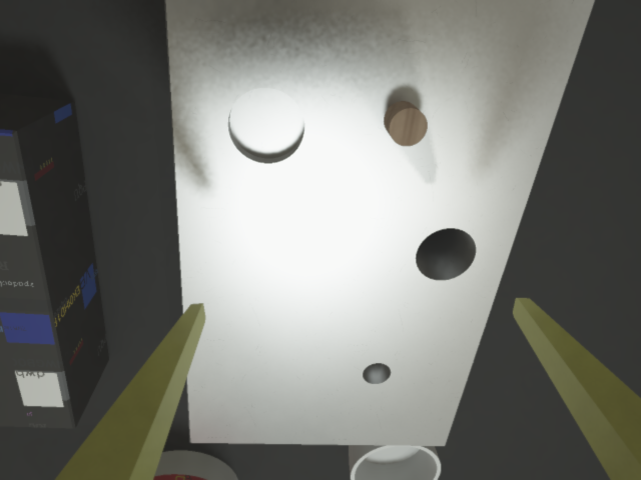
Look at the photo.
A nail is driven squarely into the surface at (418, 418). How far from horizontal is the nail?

90°

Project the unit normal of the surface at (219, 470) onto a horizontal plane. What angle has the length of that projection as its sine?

90°

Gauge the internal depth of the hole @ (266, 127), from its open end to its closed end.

0.6 cm

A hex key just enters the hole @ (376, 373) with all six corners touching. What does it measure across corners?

1.2 cm

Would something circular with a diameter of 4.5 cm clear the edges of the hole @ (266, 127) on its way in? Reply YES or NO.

NO

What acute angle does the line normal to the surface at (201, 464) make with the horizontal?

0°

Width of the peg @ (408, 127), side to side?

1.1 cm

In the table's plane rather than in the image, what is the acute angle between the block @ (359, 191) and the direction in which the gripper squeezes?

84°

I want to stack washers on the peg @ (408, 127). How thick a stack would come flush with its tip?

1.0 cm

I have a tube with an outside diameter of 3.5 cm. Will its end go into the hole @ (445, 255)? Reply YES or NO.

NO

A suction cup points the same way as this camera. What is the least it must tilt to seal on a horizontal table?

29°

